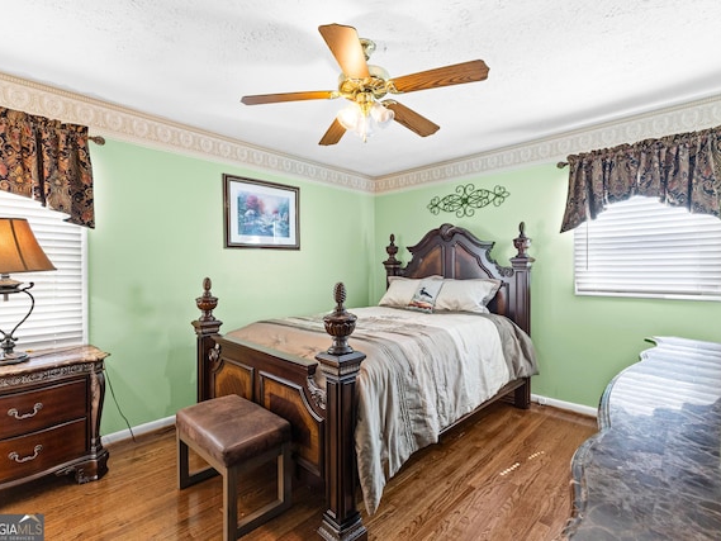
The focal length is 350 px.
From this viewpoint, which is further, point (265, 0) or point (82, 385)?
point (82, 385)

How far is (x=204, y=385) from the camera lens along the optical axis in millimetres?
2681

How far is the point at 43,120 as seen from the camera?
7.95ft

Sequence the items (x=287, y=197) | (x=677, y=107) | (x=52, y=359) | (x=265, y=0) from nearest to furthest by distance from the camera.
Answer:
(x=265, y=0) → (x=52, y=359) → (x=677, y=107) → (x=287, y=197)

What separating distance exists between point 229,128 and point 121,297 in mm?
1682

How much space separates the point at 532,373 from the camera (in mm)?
3198

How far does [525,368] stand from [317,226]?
264 centimetres

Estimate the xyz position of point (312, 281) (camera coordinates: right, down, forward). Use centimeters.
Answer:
(-56, 13, 413)

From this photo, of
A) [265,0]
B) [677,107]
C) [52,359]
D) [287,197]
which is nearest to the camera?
[265,0]

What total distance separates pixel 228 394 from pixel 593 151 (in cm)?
354

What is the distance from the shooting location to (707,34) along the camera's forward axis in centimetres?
185

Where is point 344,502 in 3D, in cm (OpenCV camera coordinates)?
(-8, 110, 168)

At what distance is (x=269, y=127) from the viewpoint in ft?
10.3

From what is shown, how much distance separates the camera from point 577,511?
630mm

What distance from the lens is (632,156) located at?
9.20ft

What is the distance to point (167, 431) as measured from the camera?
2.96 m

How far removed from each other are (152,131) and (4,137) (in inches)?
35.8

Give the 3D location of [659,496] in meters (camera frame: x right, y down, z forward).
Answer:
(0.58, 0.44, 0.67)

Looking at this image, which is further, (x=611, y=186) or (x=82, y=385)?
(x=611, y=186)

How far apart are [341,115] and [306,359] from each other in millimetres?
1345

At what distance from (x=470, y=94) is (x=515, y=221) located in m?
1.50

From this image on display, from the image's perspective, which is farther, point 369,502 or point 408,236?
point 408,236

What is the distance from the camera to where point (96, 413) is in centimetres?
229
